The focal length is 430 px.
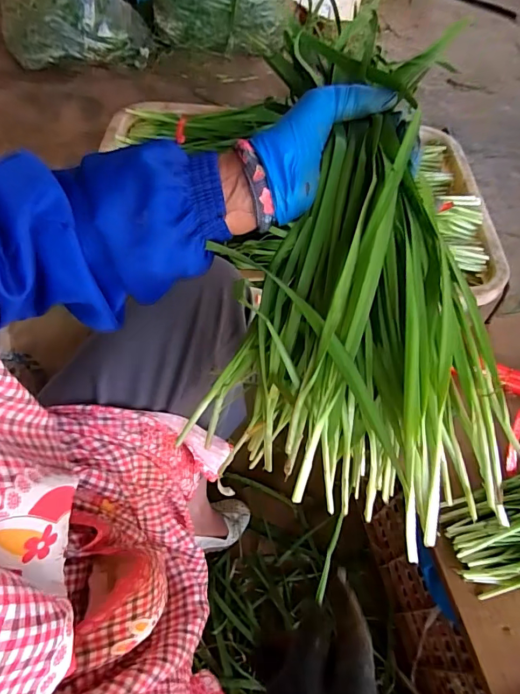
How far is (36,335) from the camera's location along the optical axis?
30.04 inches

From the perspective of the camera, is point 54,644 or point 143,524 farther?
point 143,524

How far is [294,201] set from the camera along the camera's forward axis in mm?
302

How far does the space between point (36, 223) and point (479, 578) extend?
52.8 centimetres

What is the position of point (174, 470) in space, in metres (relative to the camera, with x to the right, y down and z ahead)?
(-0.097, 0.140, 0.470)

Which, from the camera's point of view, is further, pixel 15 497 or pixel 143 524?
pixel 143 524

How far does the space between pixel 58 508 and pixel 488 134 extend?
5.943 ft

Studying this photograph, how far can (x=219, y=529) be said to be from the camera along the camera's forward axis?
26.00 inches

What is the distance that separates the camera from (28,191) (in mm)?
280

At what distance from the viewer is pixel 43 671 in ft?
0.627

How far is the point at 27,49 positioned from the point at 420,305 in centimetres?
202.5

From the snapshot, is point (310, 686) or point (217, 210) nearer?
point (310, 686)

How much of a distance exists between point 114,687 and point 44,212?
13.78 inches

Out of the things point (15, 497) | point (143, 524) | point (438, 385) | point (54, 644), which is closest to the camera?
point (54, 644)

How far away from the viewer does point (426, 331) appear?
0.932 feet

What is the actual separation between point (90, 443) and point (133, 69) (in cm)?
185.0

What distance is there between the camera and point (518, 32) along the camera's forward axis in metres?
2.053

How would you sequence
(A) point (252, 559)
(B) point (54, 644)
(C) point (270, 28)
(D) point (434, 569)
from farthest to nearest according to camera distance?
(C) point (270, 28) > (A) point (252, 559) > (D) point (434, 569) > (B) point (54, 644)

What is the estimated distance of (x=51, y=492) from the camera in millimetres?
260

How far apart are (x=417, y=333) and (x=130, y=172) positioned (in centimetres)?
21.6

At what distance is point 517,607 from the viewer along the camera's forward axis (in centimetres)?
43.8

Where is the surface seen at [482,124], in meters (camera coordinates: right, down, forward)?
(0.803, -0.798, 1.617)

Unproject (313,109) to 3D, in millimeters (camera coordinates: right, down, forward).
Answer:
(37, -164, 310)
